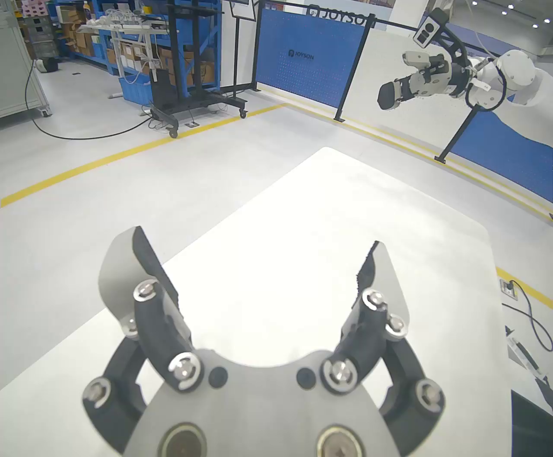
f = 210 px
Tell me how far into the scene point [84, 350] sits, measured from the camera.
0.241 m.
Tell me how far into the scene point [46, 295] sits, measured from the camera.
0.827 m.
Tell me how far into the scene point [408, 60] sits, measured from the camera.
0.328 m.
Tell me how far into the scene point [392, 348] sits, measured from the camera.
0.076 m.
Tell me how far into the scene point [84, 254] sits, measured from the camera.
0.992 m.
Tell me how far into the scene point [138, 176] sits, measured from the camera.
1.461 m.
